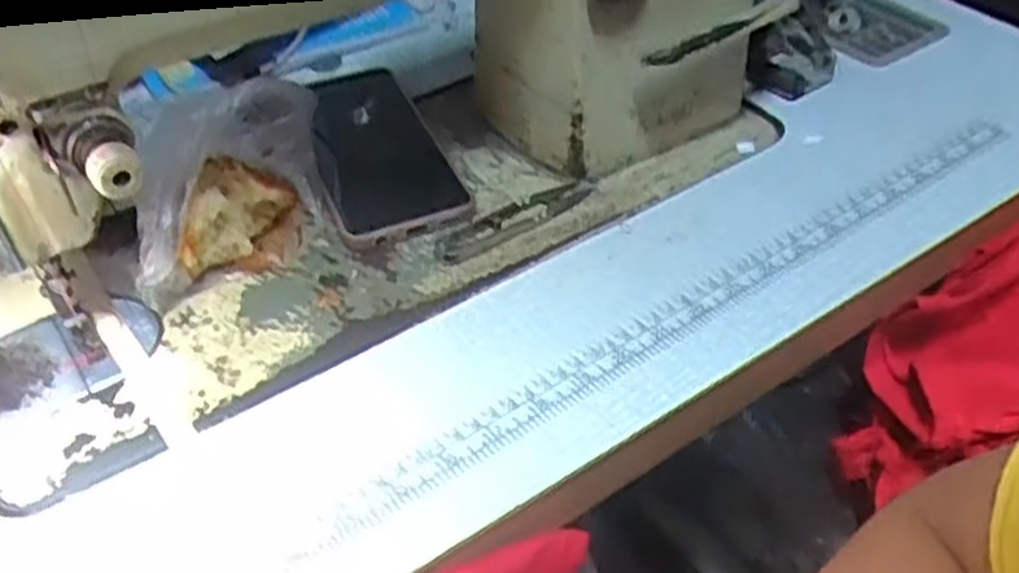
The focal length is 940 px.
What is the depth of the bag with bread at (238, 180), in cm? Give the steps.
Opposite edges: (168, 103), (168, 309)
Real size ≈ 10.6 cm
Size in pixels = 309 − 103 = 206 px
Depth = focal length × real size ÷ size in pixels = 940 × 10.6 ÷ 206 = 48.4 cm
